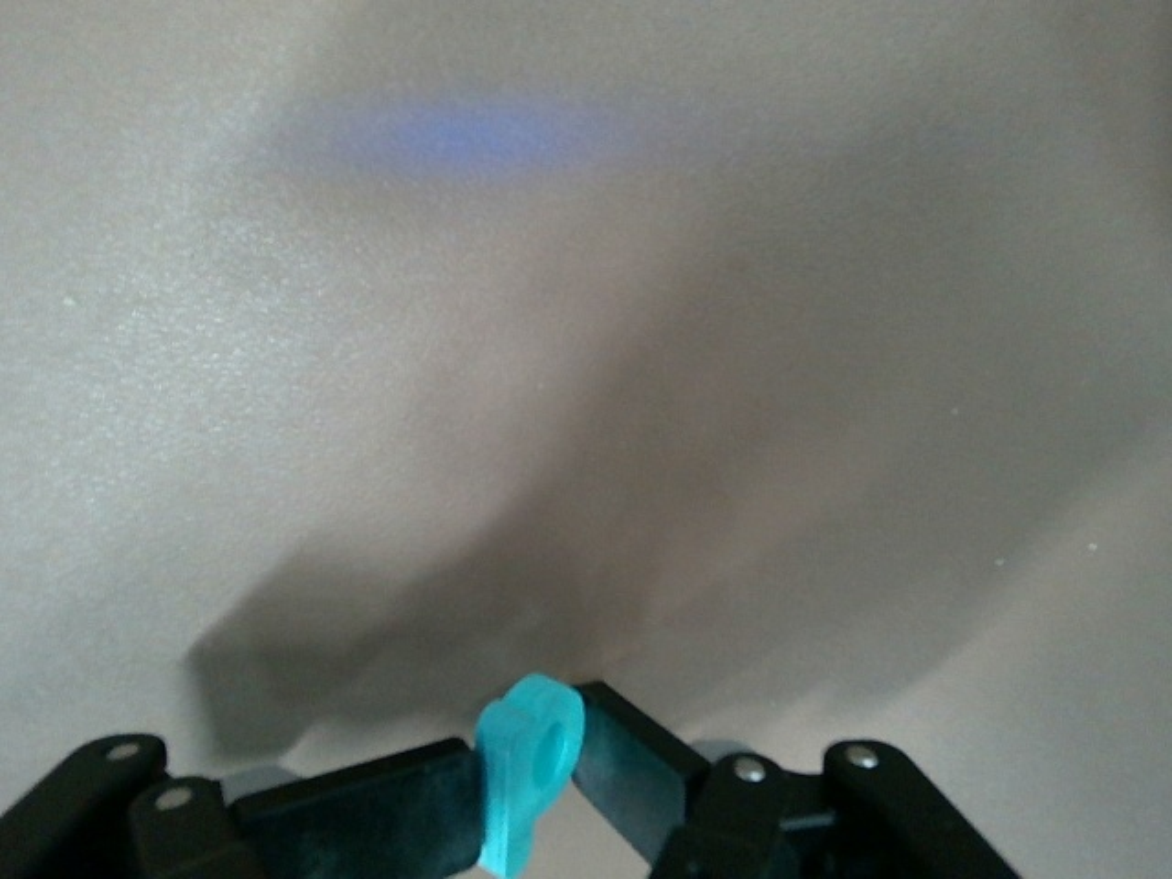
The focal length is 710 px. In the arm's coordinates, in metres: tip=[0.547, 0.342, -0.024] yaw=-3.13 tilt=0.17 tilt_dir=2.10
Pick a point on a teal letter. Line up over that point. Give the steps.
Teal letter: at (526, 759)
Where the gripper would land: (543, 700)
Error right in the image ≈ -0.005 m
Error up in the image ≈ 0.015 m, after correcting for the viewing angle (in raw pixels, the point is below the landing spot)
Image right, in the arm's axes = (cos(yaw), sin(yaw)) = (cos(-3.13), sin(-3.13)) = (-1.000, -0.012)
Image up, in the arm's axes = (-sin(yaw), cos(yaw)) = (0.012, -1.000)
Move = error right × image right + error up × image up = -0.005 × (-1.000, -0.012) + 0.015 × (0.012, -1.000) = (0.005, -0.015) m
New position = tip + move = (0.547, 0.342) + (0.005, -0.015) = (0.552, 0.327) m
Distance to move = √(0.005² + (-0.015)²) = 0.016 m
Lined up to begin with (within 0.02 m)? 0.016 < 0.02, so yes
